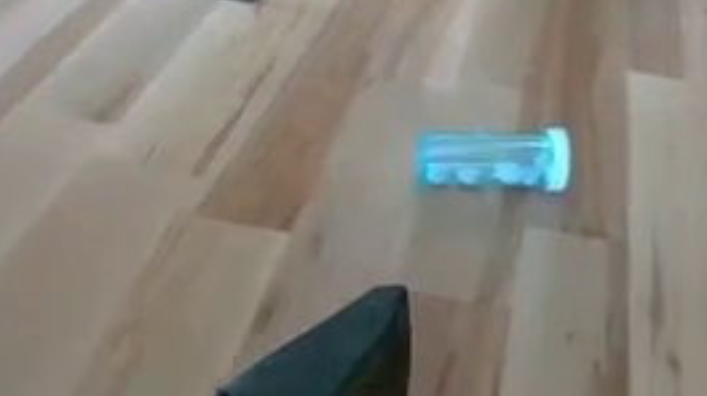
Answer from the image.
What's the spatial distance between the spot at pixel (700,258) and the spot at pixel (373,60)?
a. 19 cm
b. 8 cm
c. 12 cm
=> a
What's the spatial distance between the spot at pixel (295,73) and the spot at pixel (357,287)?
a. 59 cm
b. 29 cm
c. 15 cm
=> c
What's the spatial distance between the spot at pixel (520,311) and the spot at pixel (271,57)?
a. 11 cm
b. 20 cm
=> b
Seen from the camera, which is farther off, the spot at pixel (295,73) or the spot at pixel (269,279)?
a. the spot at pixel (295,73)
b. the spot at pixel (269,279)
=> a
